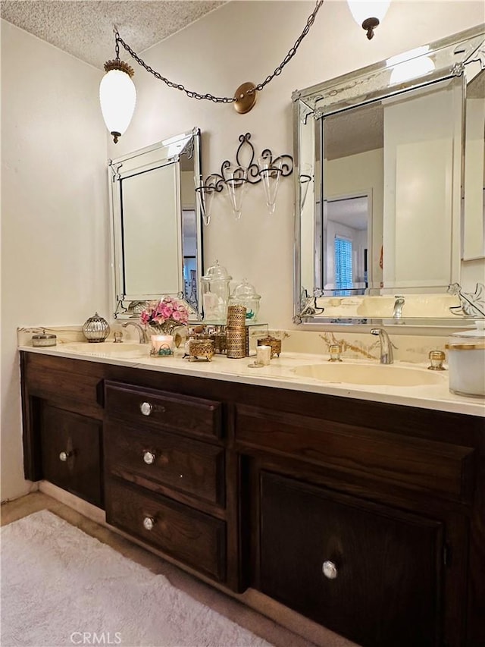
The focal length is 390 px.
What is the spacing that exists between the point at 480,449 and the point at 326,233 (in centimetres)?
98

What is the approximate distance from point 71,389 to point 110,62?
1501 millimetres

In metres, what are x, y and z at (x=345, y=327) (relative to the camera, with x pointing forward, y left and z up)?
(1.51, -0.40, -0.01)

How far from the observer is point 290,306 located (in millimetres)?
1650

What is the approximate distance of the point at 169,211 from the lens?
2049 mm

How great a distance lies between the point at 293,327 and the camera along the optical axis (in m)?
1.65

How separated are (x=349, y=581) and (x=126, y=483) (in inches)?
33.7

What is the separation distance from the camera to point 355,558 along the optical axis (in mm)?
977

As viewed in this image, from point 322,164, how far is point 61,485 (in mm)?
1855

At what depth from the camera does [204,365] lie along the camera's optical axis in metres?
1.34

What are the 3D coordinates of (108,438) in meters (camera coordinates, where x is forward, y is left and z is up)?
(1.52, 0.52, -0.45)

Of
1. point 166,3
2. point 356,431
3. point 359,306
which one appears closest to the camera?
point 356,431

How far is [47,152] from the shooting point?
212cm

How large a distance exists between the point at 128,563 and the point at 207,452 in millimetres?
657

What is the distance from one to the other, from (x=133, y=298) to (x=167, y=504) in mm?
1241

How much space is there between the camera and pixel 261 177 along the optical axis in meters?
1.71

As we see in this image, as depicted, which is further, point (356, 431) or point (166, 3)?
point (166, 3)

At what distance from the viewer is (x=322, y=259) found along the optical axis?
1.56 m

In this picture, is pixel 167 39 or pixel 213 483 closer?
pixel 213 483

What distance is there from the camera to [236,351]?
59.7 inches

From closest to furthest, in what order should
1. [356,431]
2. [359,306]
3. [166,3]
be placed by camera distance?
[356,431]
[359,306]
[166,3]

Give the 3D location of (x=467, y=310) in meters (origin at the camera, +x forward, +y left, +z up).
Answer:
(1.26, -0.73, 0.04)

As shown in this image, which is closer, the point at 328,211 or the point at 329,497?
the point at 329,497
